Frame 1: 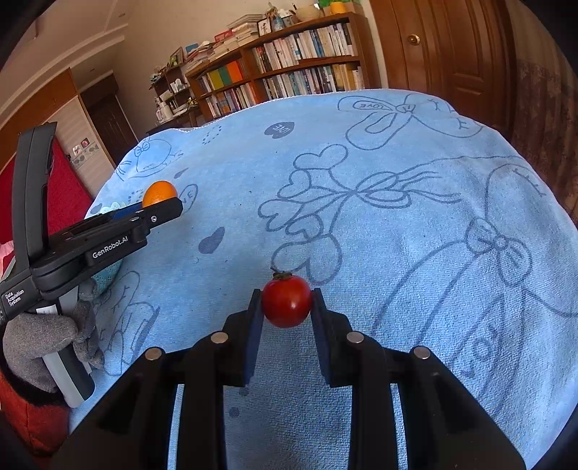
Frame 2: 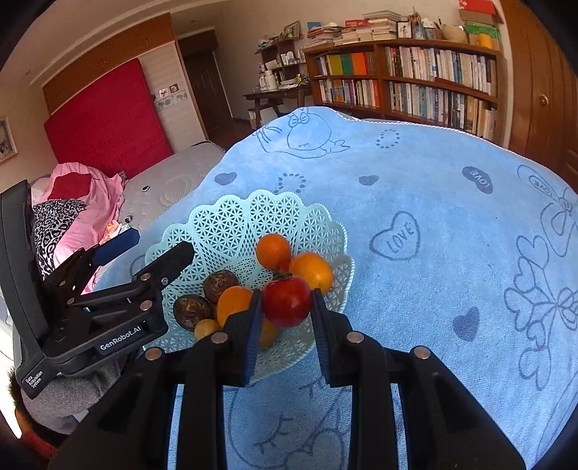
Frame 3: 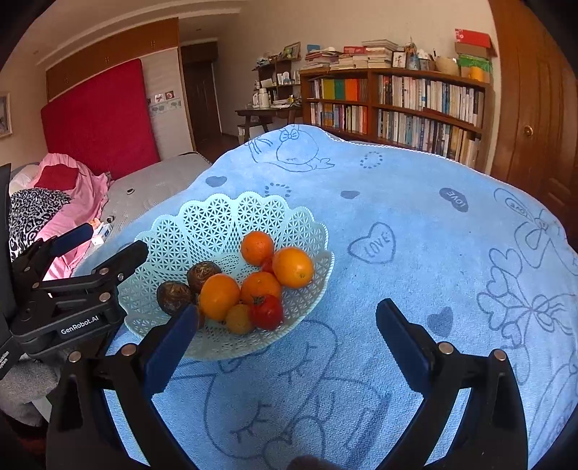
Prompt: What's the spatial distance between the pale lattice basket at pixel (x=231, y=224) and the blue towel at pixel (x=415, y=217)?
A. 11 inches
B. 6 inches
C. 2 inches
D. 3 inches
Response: A

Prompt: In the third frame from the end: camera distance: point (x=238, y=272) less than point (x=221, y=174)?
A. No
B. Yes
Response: B

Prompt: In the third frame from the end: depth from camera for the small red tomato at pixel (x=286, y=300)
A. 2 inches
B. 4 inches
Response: B

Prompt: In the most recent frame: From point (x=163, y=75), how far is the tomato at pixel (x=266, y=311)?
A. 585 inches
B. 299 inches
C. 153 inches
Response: C

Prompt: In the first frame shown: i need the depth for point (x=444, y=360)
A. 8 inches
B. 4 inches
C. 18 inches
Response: B

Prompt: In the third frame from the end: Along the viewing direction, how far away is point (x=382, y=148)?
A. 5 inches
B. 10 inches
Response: B

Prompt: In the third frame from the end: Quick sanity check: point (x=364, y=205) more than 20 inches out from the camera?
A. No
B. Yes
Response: A

